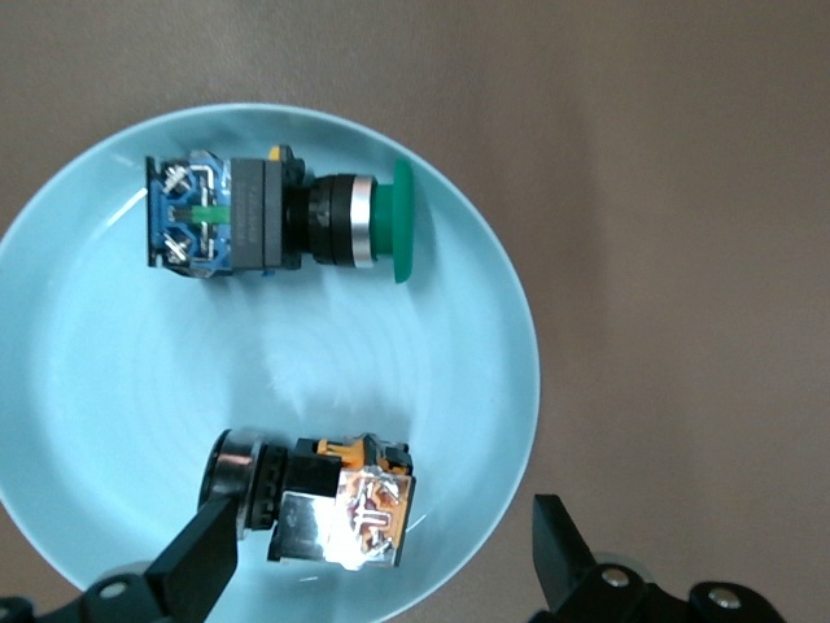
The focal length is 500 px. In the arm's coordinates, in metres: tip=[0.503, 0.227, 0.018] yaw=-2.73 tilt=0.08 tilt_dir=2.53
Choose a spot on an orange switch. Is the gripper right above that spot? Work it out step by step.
Orange switch: at (317, 500)
Where the gripper would land: (387, 507)
Gap right in the image ~ -0.022 m
Gap up in the image ~ 0.004 m
Image right, in the arm's axes = (cos(yaw), sin(yaw)) = (cos(-2.73), sin(-2.73)) = (-0.916, -0.400)
Image up, in the arm's axes = (-sin(yaw), cos(yaw)) = (0.400, -0.916)
Move = gap right * image right + gap up * image up = -0.022 * (-0.916, -0.400) + 0.004 * (0.400, -0.916) = (0.022, 0.005) m
New position = tip + move = (0.503, 0.227) + (0.022, 0.005) = (0.525, 0.232) m
Length of the move = sqrt(0.022**2 + 0.005**2) = 0.023 m
Lined up (within 0.02 m)? 0.023 >= 0.02, so no
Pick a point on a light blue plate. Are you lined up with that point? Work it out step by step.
Light blue plate: at (117, 390)
Where the gripper would land: (387, 507)
Gap right in the image ~ -0.096 m
Gap up in the image ~ 0.035 m
Image right, in the arm's axes = (cos(yaw), sin(yaw)) = (cos(-2.73), sin(-2.73)) = (-0.916, -0.400)
Image up, in the arm's axes = (-sin(yaw), cos(yaw)) = (0.400, -0.916)
Move = gap right * image right + gap up * image up = -0.096 * (-0.916, -0.400) + 0.035 * (0.400, -0.916) = (0.102, 0.006) m
New position = tip + move = (0.503, 0.227) + (0.102, 0.006) = (0.605, 0.233) m
Length of the move = sqrt(0.102**2 + 0.006**2) = 0.102 m
Lined up (within 0.02 m)? 0.102 >= 0.02, so no
